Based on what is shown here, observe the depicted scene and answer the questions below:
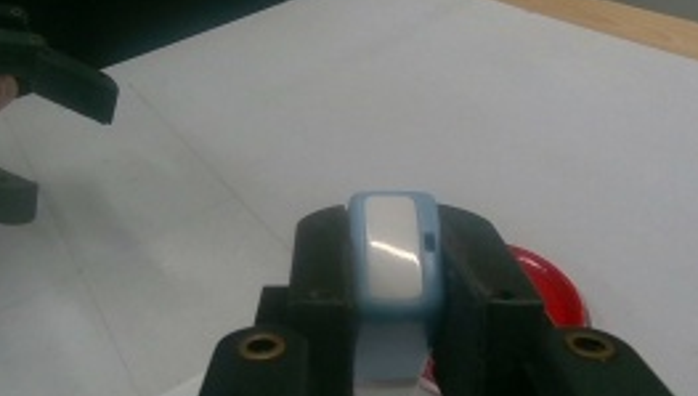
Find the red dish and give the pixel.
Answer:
[550,288]

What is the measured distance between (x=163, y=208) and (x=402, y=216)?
0.854 ft

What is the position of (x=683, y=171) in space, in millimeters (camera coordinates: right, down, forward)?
(171, -13, 298)

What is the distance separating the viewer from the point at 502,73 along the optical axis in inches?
15.90

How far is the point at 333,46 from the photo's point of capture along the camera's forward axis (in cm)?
47.2

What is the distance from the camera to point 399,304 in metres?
0.088

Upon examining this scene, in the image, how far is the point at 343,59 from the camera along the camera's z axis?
450 mm

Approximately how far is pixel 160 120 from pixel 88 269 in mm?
148

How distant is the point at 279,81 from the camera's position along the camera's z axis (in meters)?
0.434

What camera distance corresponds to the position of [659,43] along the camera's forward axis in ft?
1.455

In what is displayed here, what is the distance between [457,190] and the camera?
1.019 ft

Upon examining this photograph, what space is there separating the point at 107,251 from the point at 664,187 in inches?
11.39

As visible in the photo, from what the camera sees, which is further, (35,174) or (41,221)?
(35,174)

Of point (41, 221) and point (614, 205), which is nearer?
point (614, 205)

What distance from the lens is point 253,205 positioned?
1.055 feet

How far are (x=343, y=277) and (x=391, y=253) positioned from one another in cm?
1.3

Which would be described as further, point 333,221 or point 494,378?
point 333,221

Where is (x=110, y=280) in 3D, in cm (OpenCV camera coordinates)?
(-12.1, 4.2, 28.7)
